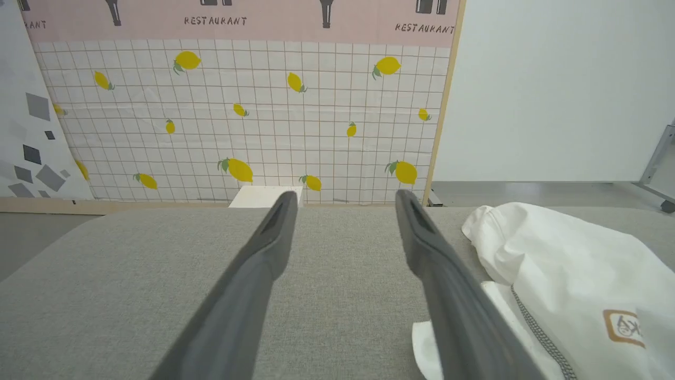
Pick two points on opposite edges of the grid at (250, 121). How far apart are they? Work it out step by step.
Real size ~ 124.9 cm
Edge pixels: (60, 119), (437, 123)
Apparent size = sqrt((437 - 60)**2 + (123 - 119)**2) = 377 px
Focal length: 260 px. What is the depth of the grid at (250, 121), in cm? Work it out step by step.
Distance from the camera = focal length * real size / apparent size = 260 * 124.9 / 377 = 86.1 cm
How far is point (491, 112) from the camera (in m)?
1.050
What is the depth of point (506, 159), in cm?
114.7
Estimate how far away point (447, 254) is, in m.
0.080
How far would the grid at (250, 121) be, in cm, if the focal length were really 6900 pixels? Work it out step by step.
Distance from the camera = focal length * real size / apparent size = 6900 * 124.9 / 377 = 2286.0 cm
